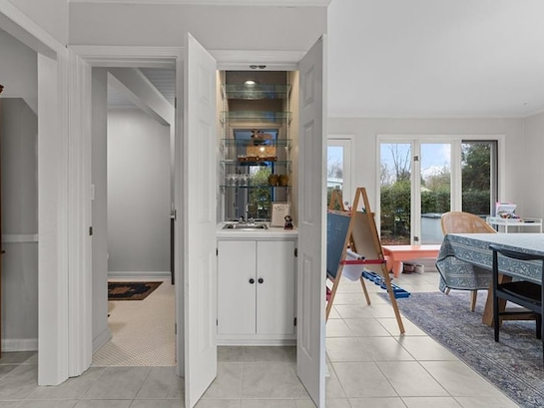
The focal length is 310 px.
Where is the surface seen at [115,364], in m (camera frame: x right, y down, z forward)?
(-1.14, 1.17, 2.19)

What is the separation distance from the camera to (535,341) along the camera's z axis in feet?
8.67

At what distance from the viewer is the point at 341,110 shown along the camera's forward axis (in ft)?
16.5

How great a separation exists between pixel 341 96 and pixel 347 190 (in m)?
1.64

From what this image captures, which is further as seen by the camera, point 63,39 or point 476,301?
point 476,301

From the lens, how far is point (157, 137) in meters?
4.46

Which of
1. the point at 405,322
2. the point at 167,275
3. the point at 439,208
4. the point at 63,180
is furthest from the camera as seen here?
the point at 439,208

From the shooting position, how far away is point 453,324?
2.98 meters

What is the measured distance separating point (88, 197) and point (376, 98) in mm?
3911

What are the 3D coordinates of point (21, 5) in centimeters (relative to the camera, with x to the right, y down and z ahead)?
(-140, -111, 163)

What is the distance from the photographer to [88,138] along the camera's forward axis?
6.91ft

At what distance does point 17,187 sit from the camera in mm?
2289

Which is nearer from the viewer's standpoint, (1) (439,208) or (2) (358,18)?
(2) (358,18)

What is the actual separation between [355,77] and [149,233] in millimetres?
3513

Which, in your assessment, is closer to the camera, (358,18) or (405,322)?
(358,18)

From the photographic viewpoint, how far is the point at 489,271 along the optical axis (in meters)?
3.34

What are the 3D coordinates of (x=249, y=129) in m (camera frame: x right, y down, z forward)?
(-0.23, -0.75, 3.04)

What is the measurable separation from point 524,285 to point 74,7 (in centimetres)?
406

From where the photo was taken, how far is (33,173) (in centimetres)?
230

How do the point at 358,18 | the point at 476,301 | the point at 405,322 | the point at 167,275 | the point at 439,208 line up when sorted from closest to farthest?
the point at 358,18, the point at 405,322, the point at 476,301, the point at 167,275, the point at 439,208

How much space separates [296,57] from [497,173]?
495cm

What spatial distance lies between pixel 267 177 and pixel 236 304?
4.15 feet

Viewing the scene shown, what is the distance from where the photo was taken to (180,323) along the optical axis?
6.92 ft
